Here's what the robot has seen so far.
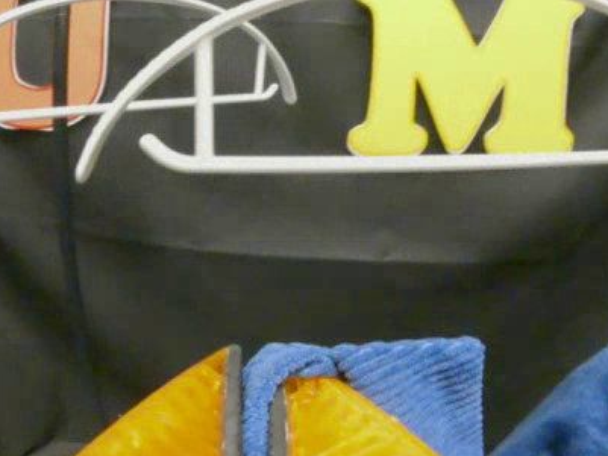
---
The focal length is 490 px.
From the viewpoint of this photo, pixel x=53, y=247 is 683 mm away.
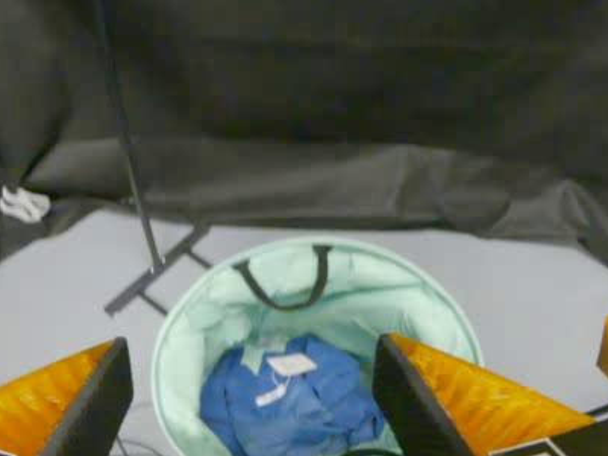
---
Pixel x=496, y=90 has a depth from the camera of 759 mm.
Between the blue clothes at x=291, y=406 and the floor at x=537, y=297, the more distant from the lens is the floor.
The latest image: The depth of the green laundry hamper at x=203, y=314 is 589 mm.
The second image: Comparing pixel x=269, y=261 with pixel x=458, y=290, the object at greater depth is pixel x=458, y=290.
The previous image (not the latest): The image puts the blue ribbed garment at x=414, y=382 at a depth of 137 mm.
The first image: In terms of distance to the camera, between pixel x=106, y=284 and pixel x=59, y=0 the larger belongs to pixel x=106, y=284.
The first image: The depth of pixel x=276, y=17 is 558 mm.
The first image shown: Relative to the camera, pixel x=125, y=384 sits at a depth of 769 mm.
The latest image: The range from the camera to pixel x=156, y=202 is 1023 mm.
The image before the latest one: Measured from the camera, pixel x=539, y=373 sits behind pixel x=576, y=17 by 244 mm.
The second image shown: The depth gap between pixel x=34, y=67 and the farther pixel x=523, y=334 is 199 mm.
